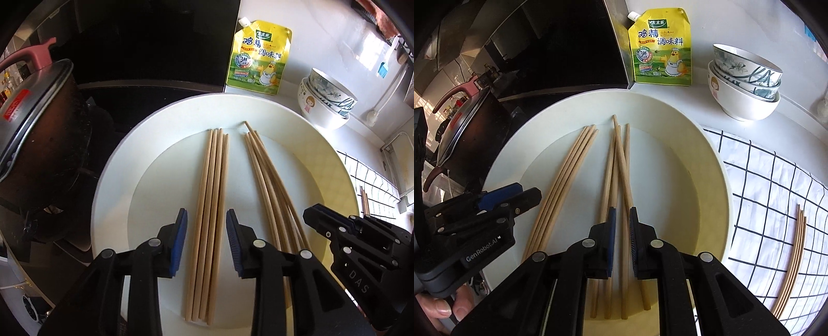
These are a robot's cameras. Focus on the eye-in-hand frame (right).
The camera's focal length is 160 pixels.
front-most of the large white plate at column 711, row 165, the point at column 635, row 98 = large white plate at column 711, row 165
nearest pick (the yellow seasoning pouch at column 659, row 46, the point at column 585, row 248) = point at column 585, row 248
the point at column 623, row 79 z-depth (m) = 0.291
